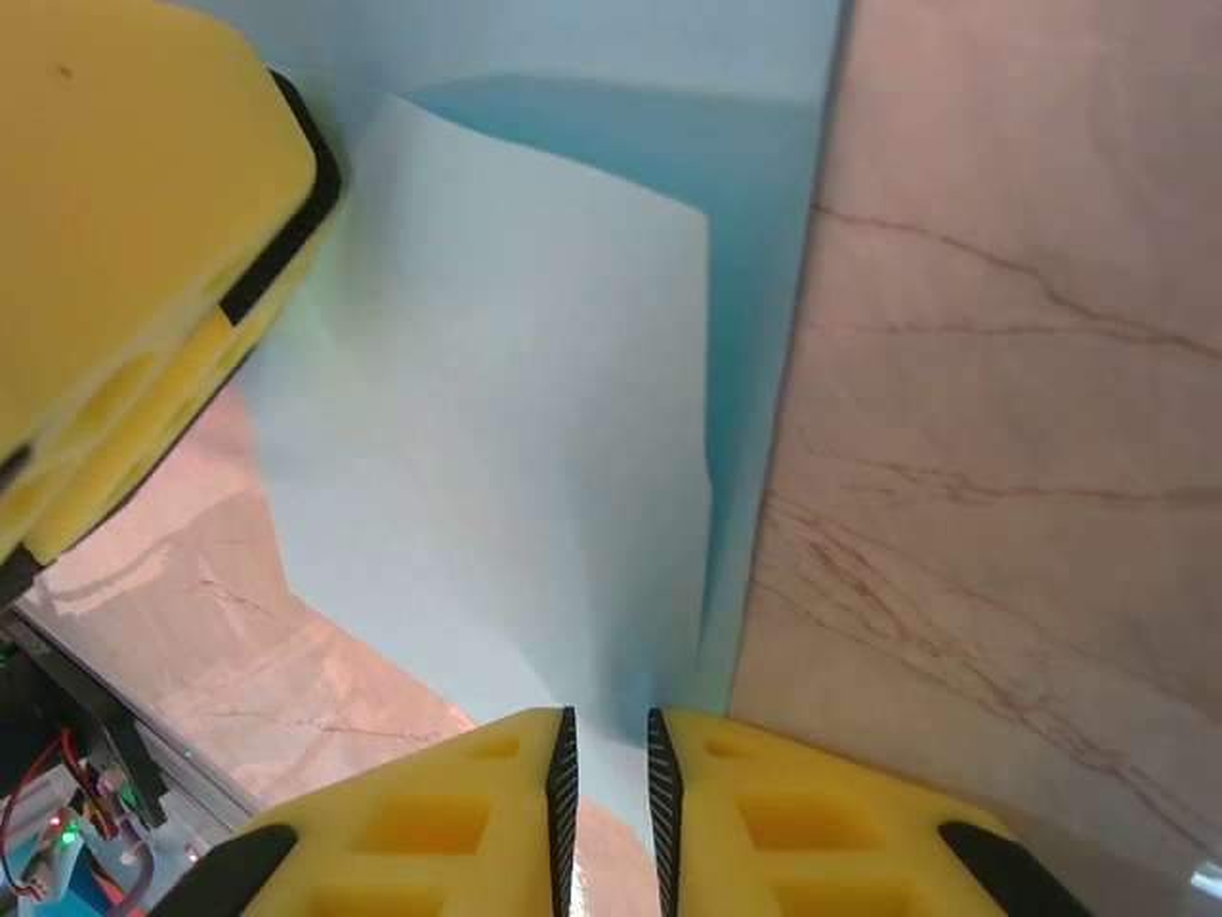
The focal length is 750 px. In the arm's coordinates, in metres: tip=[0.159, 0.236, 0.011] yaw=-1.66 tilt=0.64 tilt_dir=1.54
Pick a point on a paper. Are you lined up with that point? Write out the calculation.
Paper: at (472, 392)
Where the gripper would land, going straight down: (635, 721)
Error right in the image: about -0.023 m
Error up in the image: about 0.041 m
Image right, in the arm's axes = (cos(yaw), sin(yaw)) = (cos(-1.66), sin(-1.66)) = (-0.089, -0.996)
Image up, in the arm's axes = (-sin(yaw), cos(yaw)) = (0.996, -0.089)
Move = error right * image right + error up * image up = -0.023 * (-0.089, -0.996) + 0.041 * (0.996, -0.089) = (0.043, 0.019) m
Goal = tip + move = (0.159, 0.236) + (0.043, 0.019) = (0.202, 0.255) m
Length of the move = sqrt(0.043^2 + 0.019^2) = 0.047 m
Lined up (within 0.02 m)? 0.047 >= 0.02, so no
